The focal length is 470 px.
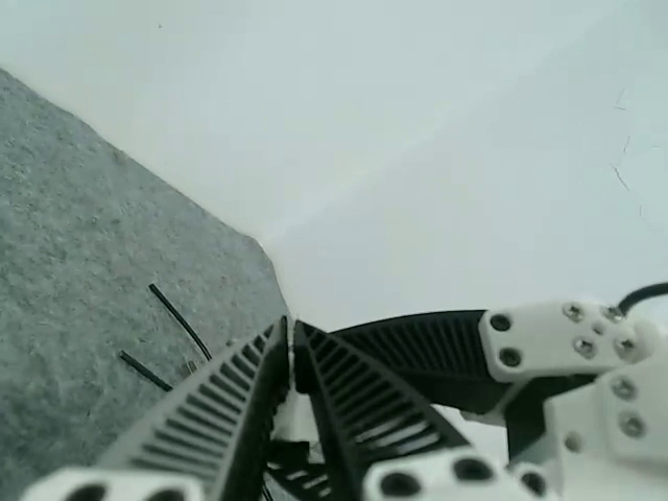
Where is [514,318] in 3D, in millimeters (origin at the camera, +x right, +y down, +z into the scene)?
(52, 20, 136)

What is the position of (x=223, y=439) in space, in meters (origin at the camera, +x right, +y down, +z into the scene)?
(-0.019, 0.034, 0.084)

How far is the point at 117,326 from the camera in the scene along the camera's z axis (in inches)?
13.54

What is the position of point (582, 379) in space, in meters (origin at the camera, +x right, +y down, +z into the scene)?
(0.068, 0.035, 0.129)

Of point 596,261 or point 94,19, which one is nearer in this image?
point 94,19

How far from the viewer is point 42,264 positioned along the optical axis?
31.2 centimetres

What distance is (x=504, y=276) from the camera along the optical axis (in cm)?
62.3

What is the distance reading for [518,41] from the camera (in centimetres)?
67.5

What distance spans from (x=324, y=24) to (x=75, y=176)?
1.015ft

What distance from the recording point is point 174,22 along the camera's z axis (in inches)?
18.03

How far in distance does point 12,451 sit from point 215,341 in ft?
0.807

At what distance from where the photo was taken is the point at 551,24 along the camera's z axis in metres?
0.667

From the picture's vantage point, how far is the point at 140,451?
3.15 inches

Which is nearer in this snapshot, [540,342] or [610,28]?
[540,342]

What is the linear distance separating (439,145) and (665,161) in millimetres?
282

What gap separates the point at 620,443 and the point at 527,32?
69.6 cm

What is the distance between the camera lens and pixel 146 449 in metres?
0.081

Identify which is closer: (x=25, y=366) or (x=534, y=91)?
(x=25, y=366)

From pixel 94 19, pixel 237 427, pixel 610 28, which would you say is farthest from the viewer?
pixel 610 28

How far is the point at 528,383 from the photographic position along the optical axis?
0.133 m

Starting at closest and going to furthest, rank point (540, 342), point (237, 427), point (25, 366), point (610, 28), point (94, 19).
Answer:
point (237, 427), point (540, 342), point (25, 366), point (94, 19), point (610, 28)

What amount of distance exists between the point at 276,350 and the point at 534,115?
2.138ft

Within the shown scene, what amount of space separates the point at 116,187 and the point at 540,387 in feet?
1.483
